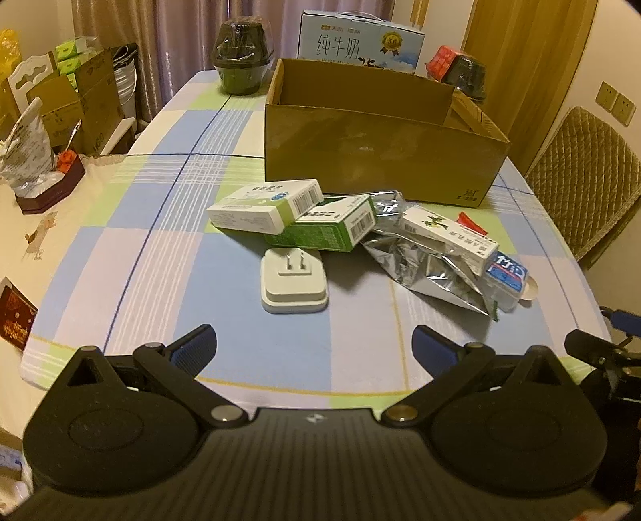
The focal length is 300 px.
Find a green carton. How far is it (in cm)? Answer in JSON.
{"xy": [325, 231], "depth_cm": 25.9}
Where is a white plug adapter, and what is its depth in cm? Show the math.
Position in the image: (295, 283)
Opposite edges: (293, 247), (295, 313)
Size in the image = √((295 − 293)² + (313 − 247)²) = 66 px
Physical size ≈ 6.4 cm
Depth = focal length × physical size / size in the image = 300 × 6.4 / 66 = 29.1 cm
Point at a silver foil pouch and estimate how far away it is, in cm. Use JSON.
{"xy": [433, 273], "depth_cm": 28.3}
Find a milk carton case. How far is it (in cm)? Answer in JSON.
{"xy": [361, 42], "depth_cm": 52.2}
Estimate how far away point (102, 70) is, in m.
0.848
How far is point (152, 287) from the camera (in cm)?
28.0
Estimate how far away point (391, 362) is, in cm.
26.1
